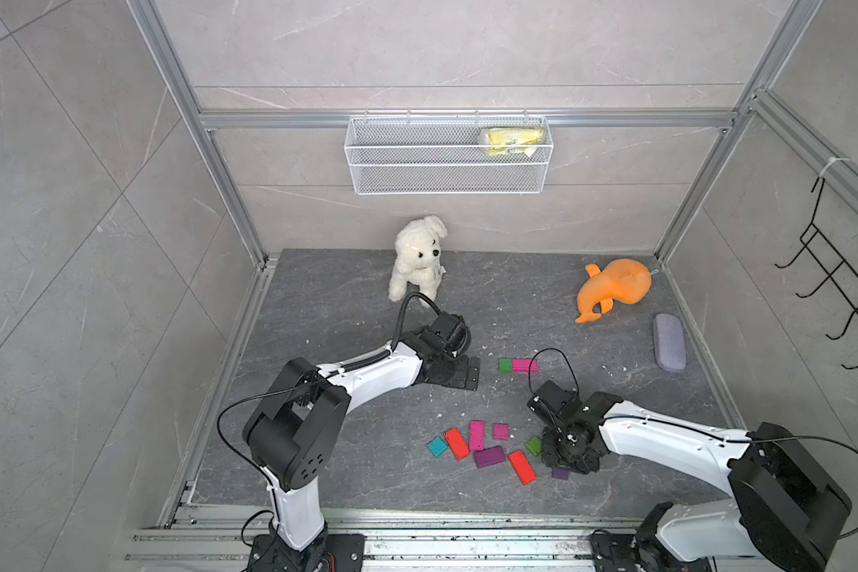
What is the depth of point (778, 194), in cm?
86.6
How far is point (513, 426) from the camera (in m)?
0.91
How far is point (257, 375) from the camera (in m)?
0.99
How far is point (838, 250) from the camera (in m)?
0.73
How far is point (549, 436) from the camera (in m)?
0.79
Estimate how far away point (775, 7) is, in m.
0.79
